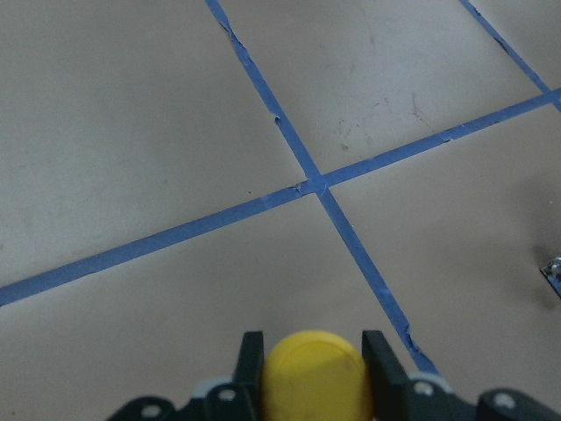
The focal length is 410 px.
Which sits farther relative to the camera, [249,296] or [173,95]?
[173,95]

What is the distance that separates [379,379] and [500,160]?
0.238m

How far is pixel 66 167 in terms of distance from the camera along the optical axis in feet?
0.814

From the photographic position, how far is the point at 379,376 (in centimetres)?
13.1

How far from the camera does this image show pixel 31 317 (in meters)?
0.207

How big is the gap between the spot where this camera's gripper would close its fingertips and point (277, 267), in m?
0.085

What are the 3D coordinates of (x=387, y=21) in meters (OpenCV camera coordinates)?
(0.090, -0.165, 0.360)

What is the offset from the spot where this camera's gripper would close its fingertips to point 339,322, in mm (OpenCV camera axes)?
(20, 5, 70)

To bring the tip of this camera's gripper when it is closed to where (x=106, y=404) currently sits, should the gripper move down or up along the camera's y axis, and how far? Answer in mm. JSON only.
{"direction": "down", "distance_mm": 35}

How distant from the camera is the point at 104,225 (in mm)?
235

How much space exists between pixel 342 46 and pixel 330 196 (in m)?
0.146

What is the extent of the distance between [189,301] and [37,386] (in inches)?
3.17

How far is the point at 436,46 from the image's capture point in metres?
0.355

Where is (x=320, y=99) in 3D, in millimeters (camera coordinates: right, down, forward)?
(26, -81, 305)

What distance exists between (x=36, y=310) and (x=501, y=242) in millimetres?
282

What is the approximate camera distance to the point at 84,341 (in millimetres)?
205

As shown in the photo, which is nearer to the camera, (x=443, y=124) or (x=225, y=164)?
(x=225, y=164)

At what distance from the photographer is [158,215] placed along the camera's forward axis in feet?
0.797

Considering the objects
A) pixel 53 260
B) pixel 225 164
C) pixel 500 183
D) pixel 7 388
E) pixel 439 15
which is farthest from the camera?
pixel 439 15

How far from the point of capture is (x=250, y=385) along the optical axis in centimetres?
11.9

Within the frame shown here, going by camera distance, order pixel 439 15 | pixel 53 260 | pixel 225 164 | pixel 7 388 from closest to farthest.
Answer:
pixel 7 388 < pixel 53 260 < pixel 225 164 < pixel 439 15

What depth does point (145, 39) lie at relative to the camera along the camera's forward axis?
0.306m

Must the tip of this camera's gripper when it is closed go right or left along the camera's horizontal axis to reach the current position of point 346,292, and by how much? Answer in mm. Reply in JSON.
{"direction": "right", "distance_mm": 25}

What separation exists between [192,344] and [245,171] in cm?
11.2

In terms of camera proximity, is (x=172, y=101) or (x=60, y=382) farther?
(x=172, y=101)

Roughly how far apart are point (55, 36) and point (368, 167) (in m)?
0.246

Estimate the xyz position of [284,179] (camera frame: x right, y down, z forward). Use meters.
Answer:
(-0.001, -0.019, 0.268)
